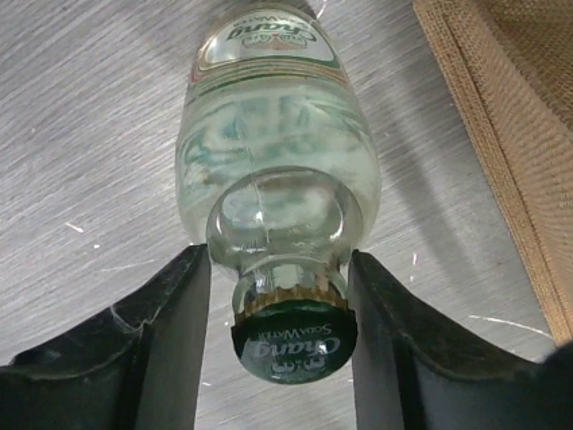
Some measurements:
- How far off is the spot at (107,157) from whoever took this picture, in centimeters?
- Its depth is about 27.3 centimeters.
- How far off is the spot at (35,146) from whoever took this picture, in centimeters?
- Its depth is about 26.6 centimeters.
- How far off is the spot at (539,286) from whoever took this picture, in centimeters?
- Its depth is about 35.4 centimeters.
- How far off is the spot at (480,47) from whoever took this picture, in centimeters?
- Its depth is about 23.1 centimeters.
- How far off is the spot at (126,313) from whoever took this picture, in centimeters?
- Its depth is about 9.5 centimeters.
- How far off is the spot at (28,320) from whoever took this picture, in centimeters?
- Its depth is about 34.4 centimeters.
